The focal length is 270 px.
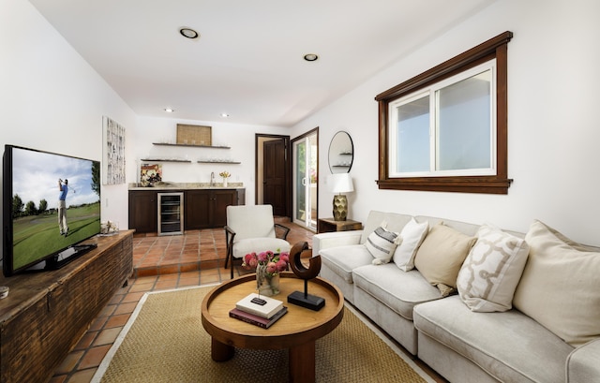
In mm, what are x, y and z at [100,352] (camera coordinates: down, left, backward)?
(1115, 1378, -1842)

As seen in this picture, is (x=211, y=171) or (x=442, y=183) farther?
(x=211, y=171)

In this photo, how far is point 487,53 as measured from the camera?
215 cm

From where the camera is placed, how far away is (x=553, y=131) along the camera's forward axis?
174 cm

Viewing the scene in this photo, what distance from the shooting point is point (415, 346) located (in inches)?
69.8

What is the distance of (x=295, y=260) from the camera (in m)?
1.73

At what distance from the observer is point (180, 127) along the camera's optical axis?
5.80 m

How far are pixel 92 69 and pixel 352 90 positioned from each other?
3326 mm

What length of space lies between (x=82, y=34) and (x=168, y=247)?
9.31 feet

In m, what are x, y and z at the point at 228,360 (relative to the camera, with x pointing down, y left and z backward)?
(1.12, 0.47, -1.76)

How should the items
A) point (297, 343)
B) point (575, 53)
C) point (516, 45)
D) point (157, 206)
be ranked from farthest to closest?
point (157, 206) → point (516, 45) → point (575, 53) → point (297, 343)

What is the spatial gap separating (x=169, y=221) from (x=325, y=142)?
3.36 m

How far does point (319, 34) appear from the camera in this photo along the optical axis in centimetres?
246

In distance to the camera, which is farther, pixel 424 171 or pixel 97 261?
pixel 424 171

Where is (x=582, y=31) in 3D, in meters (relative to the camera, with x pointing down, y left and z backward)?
(-0.97, -1.71, -1.61)

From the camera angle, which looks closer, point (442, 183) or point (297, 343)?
point (297, 343)

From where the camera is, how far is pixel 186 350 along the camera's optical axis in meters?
1.87

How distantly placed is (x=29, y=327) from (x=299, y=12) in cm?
260

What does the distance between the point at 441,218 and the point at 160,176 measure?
5.35 meters

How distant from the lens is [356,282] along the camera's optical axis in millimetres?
2324

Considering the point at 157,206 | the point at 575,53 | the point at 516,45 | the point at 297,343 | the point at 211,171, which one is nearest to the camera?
the point at 297,343

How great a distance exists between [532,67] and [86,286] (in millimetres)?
3472

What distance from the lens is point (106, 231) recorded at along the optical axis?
2.76 metres
